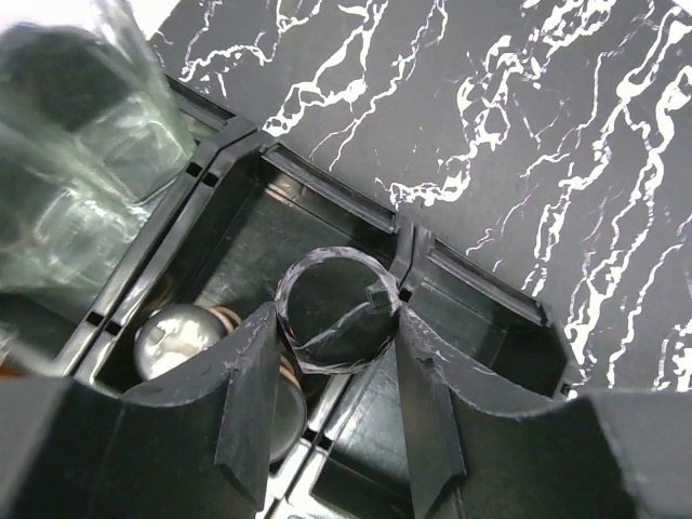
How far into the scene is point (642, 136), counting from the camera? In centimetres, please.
35.6
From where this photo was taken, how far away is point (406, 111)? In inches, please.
12.8
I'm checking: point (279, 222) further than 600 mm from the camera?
No
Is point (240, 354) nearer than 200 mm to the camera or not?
Yes
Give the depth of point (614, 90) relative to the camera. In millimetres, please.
355
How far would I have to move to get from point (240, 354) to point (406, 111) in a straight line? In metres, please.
0.275
